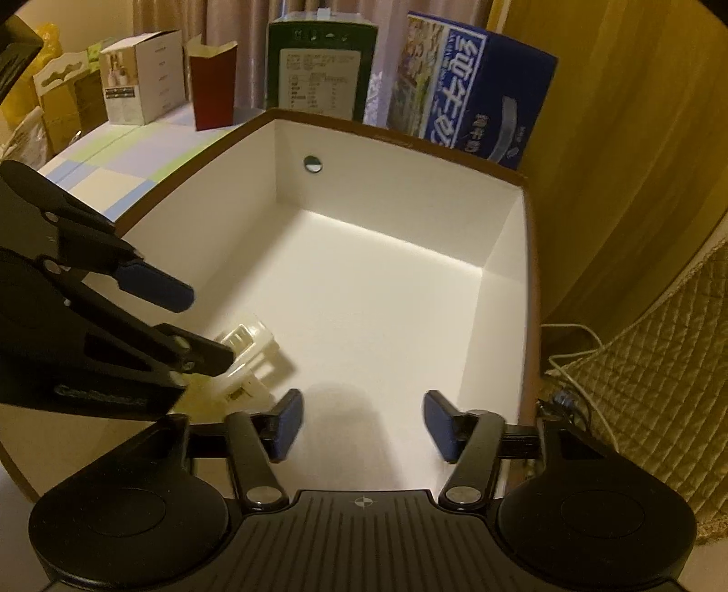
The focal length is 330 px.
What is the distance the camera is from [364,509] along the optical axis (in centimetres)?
5.5

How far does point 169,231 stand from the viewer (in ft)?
0.708

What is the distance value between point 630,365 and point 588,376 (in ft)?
0.398

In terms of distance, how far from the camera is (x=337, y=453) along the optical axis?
0.725ft

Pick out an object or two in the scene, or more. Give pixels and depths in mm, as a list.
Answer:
- dark red carton [211,86]: 426 mm
- blue milk carton [473,91]: 273 mm
- green-labelled carton [318,73]: 327 mm
- cream plastic bracket [248,359]: 214 mm

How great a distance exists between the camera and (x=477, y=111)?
0.951 ft

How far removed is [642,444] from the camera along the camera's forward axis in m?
0.369

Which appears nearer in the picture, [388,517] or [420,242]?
[388,517]

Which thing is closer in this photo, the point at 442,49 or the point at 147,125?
the point at 442,49

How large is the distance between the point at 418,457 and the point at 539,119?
0.485 meters

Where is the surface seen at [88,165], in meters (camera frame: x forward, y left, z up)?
(0.412, 0.481, 0.263)

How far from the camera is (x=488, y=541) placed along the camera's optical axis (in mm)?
44

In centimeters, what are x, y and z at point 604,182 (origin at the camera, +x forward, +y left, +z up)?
(42.5, -39.5, 21.7)

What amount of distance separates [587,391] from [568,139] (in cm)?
48.2

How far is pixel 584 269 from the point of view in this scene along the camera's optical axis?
56.0 cm

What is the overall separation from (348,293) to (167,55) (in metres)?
0.639

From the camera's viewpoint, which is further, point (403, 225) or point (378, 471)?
point (403, 225)

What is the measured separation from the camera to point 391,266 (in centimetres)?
33.1
